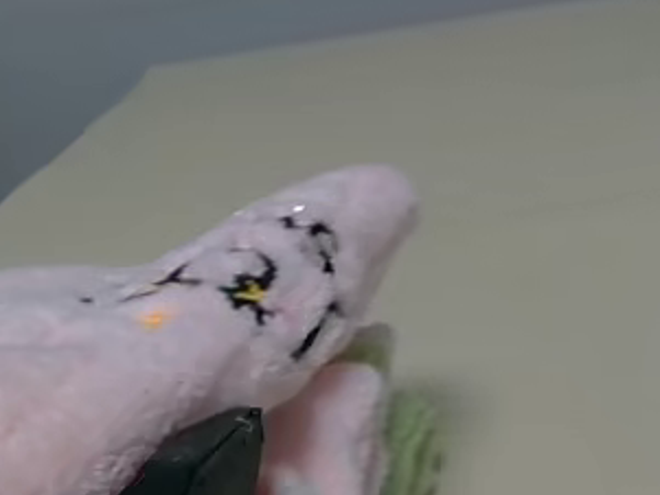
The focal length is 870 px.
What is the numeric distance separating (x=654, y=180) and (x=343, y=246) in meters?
0.289

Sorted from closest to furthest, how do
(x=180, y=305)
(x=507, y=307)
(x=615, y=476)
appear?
(x=180, y=305) → (x=615, y=476) → (x=507, y=307)

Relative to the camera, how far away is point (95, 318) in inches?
5.34

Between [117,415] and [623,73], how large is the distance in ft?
1.852

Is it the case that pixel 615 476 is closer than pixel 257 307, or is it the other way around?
pixel 257 307

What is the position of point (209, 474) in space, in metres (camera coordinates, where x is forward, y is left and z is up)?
(0.100, 0.014, -0.026)

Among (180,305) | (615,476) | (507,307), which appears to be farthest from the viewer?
(507,307)

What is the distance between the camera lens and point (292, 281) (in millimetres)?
161

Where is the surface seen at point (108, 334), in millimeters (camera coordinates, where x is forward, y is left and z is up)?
(133, 33, -13)

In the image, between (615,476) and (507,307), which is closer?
(615,476)

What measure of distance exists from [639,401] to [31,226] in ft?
1.308

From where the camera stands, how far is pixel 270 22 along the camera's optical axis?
1.062 metres

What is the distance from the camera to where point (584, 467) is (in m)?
0.228

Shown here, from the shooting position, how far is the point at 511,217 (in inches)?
16.03

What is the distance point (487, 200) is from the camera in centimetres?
43.4

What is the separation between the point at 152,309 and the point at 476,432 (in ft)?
0.463

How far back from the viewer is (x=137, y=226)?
503mm

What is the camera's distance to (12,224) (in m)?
0.554

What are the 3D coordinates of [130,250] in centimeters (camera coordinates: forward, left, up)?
(46.5, 10.2, -0.3)

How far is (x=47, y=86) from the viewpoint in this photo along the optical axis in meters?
1.181

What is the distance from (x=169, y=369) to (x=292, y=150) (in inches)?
18.23

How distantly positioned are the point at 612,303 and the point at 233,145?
1.197 ft
